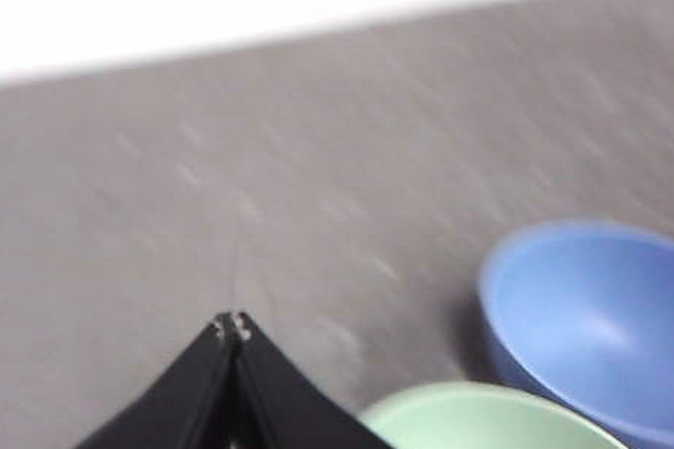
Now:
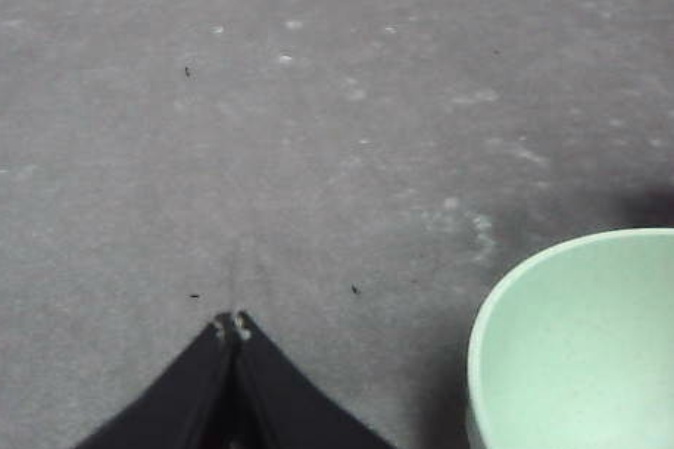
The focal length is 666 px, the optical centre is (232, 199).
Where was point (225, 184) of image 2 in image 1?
[155, 319]
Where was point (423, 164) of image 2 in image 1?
[309, 280]
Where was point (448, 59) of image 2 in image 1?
[327, 166]
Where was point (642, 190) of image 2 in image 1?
[471, 289]
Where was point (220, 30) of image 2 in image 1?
[135, 147]
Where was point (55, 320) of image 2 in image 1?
out of view
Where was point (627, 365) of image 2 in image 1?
out of view
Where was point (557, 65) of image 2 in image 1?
[412, 165]
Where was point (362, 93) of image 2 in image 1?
[259, 209]
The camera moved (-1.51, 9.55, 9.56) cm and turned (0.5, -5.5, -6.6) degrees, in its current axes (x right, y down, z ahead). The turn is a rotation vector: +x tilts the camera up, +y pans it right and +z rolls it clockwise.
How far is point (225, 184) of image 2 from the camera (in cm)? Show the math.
Match in image 1: (155, 319)
Lens distortion: small
Corrected for the turn = (155, 319) rotated by (-0.5, 5.5, 6.6) degrees = (206, 318)
Disparity in y = 318 - 184 = 134 px
Pixels from centre = 318 - 199 = 119 px
Depth = (focal length * move down - pixels from centre * move ahead) / disparity = (666 * 9.55 - 119 * 9.56) / 134 = (6360.3 - 1137.64) / 134 = 5222.66 / 134 = 39.0 cm
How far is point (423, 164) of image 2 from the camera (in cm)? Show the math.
Match in image 1: (309, 280)
Lens distortion: small
Corrected for the turn = (309, 280) rotated by (-0.5, 5.5, 6.6) degrees = (364, 299)
Disparity in y = 299 - 164 = 135 px
Pixels from centre = 299 - 199 = 100 px
Depth = (focal length * move down - pixels from centre * move ahead) / disparity = (666 * 9.55 - 100 * 9.56) / 135 = (6360.3 - 956) / 135 = 5404.3 / 135 = 40.0 cm
